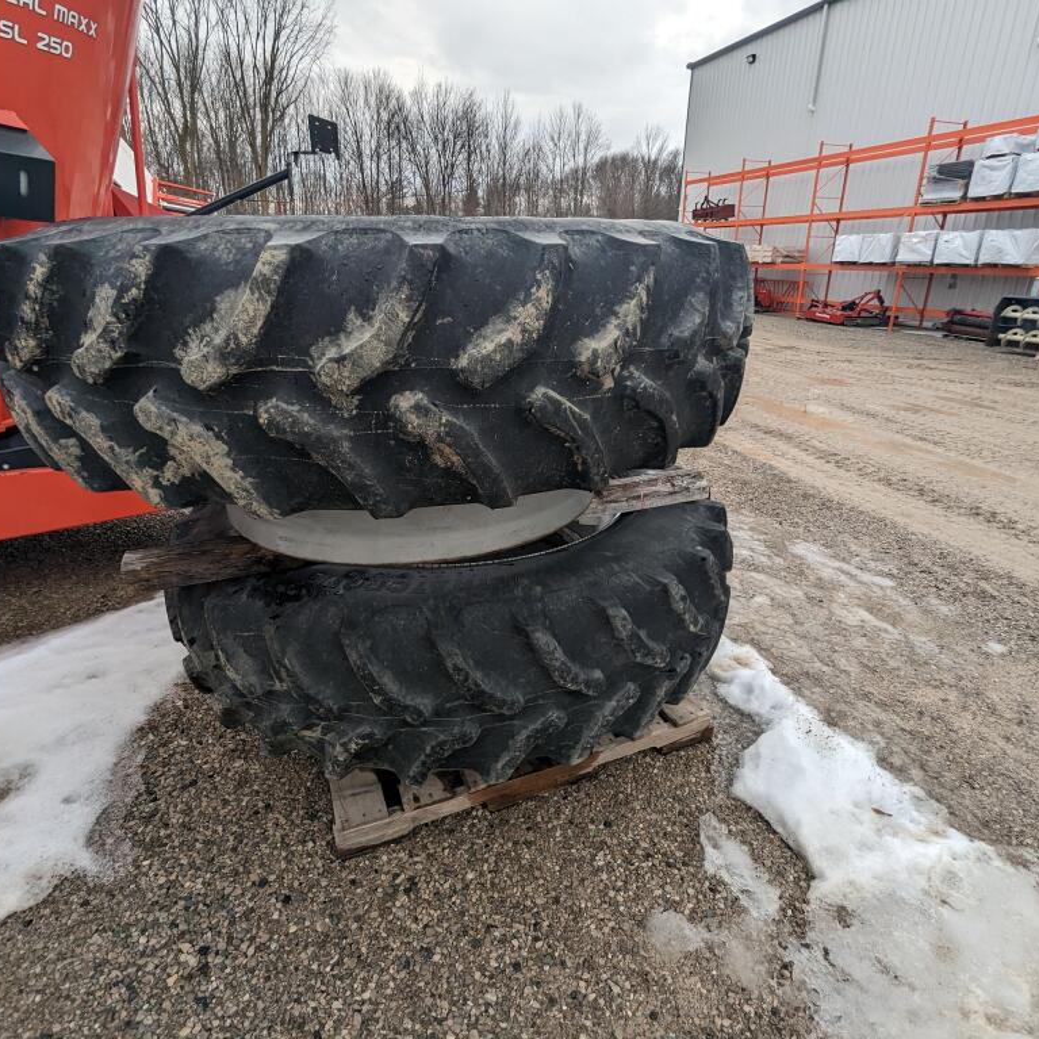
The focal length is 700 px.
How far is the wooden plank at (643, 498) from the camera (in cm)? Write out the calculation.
Opposite edges: (576, 521), (710, 485)
Actual span ≈ 37.6 cm
Span in the image = √((710 − 576)² + (521 − 485)²) = 139 px
Depth = focal length × actual span / span in the image = 700 × 37.6 / 139 = 189.4 cm
